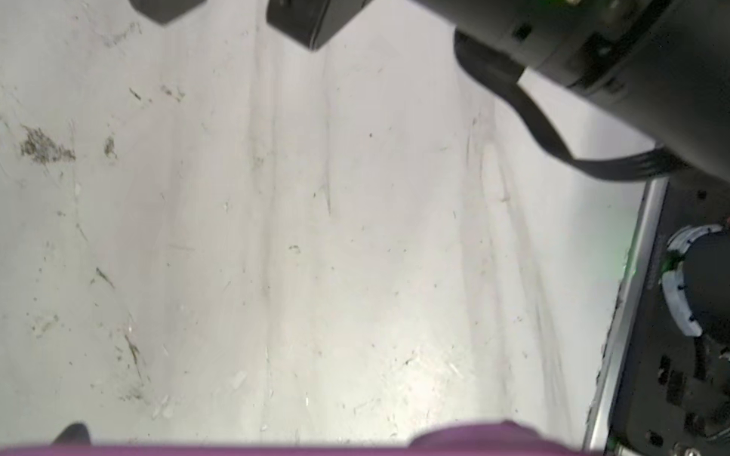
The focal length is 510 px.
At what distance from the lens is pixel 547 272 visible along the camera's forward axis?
31.8 cm

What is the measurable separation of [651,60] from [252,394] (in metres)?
0.22

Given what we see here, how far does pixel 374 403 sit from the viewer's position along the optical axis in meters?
0.28

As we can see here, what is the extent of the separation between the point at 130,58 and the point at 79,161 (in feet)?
0.20

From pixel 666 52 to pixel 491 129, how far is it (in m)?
0.22

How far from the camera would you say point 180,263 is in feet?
0.84

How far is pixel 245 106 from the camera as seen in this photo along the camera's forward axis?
27.9cm

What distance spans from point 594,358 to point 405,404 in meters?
0.12

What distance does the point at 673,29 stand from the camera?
0.10 m

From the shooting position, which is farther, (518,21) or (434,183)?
(434,183)

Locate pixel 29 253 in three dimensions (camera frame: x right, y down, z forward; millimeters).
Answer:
(-168, 12, 237)

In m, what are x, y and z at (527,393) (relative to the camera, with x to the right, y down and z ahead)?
(0.085, 0.082, 0.303)

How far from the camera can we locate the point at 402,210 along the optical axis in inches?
11.72

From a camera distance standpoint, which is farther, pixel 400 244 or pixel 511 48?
pixel 400 244

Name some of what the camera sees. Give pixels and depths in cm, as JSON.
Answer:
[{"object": "marble tabletop", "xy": [132, 189], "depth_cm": 25.5}]

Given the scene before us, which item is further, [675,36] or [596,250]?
[596,250]

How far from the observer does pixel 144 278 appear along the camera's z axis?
0.25m

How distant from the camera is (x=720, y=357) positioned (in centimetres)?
32.8
